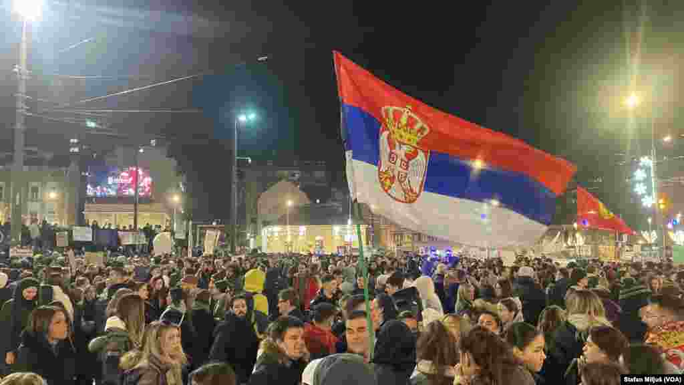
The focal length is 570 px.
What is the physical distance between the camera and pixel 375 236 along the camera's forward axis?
77750 mm

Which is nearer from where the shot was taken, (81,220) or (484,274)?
(484,274)

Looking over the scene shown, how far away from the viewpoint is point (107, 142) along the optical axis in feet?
257

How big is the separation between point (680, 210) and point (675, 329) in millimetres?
76787

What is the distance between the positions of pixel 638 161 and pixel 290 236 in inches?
2198

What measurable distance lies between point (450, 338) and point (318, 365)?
3.56 ft

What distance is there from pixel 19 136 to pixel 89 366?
31.0 ft

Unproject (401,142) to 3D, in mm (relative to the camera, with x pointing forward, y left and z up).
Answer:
(5832, -610, 520)

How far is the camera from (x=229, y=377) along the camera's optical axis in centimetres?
348

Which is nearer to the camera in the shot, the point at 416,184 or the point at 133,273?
the point at 416,184

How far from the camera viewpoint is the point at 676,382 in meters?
3.40

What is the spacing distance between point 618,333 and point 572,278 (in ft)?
22.8

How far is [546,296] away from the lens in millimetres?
10414

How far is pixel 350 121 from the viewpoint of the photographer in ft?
18.0

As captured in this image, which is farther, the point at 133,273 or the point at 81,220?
the point at 81,220

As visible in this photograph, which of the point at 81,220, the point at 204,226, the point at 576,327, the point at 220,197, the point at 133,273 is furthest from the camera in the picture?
the point at 220,197

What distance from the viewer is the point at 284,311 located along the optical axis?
23.7ft

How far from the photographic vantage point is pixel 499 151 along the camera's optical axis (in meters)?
6.19

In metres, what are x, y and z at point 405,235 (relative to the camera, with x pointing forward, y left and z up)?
(74.88, -8.36, -5.71)

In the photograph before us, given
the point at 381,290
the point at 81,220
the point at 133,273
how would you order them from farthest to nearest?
the point at 81,220 > the point at 133,273 > the point at 381,290

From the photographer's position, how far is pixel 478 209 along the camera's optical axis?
604 centimetres

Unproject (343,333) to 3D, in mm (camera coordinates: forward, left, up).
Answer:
(6109, -11, -1527)

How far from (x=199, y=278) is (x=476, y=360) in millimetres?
10097
